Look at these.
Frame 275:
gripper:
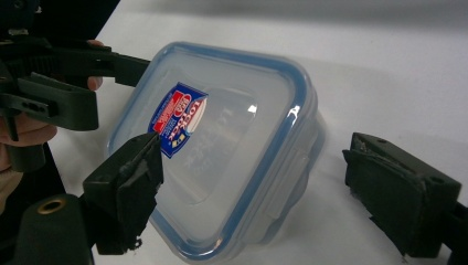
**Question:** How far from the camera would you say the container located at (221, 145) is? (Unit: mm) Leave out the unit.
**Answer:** 102

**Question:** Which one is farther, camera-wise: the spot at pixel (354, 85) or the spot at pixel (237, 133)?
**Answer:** spot at pixel (354, 85)

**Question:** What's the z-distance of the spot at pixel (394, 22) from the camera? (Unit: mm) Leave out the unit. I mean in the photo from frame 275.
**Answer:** 131

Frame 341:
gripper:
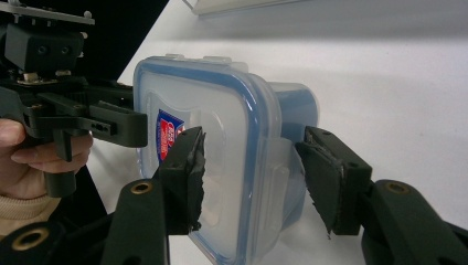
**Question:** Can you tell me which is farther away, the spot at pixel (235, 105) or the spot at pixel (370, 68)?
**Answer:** spot at pixel (370, 68)

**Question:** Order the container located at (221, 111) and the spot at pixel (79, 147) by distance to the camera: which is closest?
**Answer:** container located at (221, 111)

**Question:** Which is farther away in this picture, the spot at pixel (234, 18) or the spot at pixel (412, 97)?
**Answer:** spot at pixel (234, 18)

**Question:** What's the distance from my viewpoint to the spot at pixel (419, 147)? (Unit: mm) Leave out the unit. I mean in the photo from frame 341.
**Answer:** 120

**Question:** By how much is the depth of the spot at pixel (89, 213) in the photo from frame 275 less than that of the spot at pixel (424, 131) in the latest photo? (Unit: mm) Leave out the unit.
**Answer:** 57

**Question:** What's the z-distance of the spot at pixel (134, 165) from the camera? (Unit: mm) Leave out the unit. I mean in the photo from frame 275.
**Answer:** 72

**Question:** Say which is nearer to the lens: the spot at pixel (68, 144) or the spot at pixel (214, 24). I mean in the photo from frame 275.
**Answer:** spot at pixel (214, 24)

